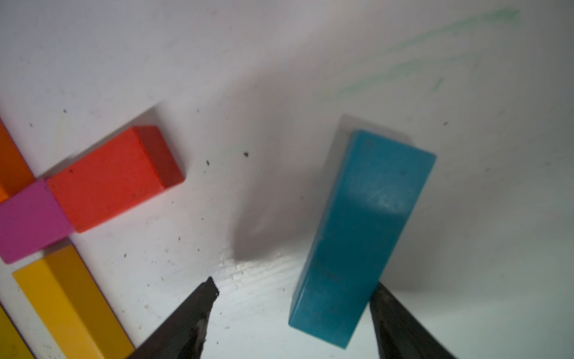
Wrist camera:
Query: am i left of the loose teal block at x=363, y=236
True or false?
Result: true
